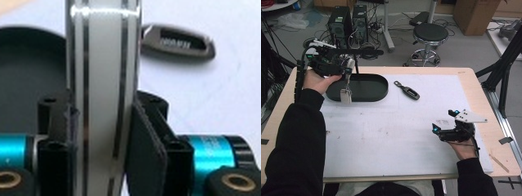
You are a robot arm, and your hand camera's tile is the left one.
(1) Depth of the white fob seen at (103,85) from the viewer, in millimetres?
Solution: It's 88 millimetres away.
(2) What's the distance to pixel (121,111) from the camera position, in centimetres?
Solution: That's 9.1 centimetres.
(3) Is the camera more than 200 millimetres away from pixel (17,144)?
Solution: No
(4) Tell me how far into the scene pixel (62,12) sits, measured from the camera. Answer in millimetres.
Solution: Its depth is about 404 millimetres.
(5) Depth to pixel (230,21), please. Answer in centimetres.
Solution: I'd say 48.4 centimetres.
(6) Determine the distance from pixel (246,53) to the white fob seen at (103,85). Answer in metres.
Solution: About 0.400 metres, straight-line.
